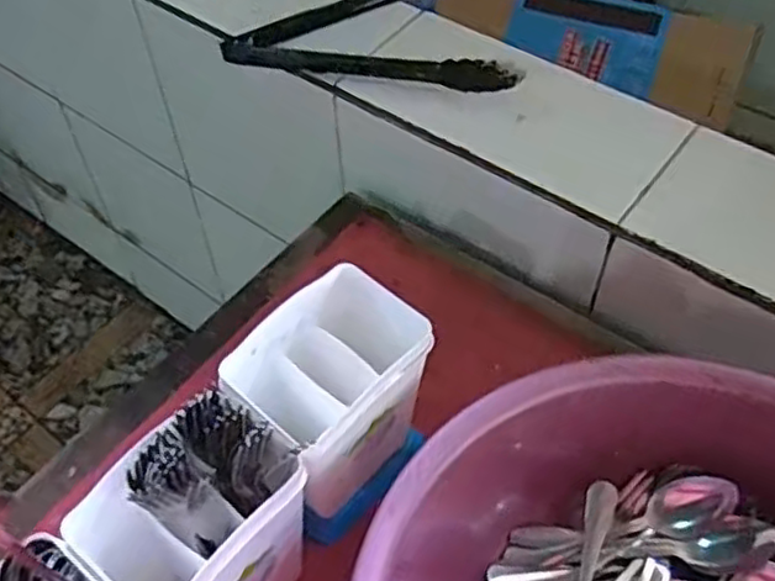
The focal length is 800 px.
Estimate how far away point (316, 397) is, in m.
0.530
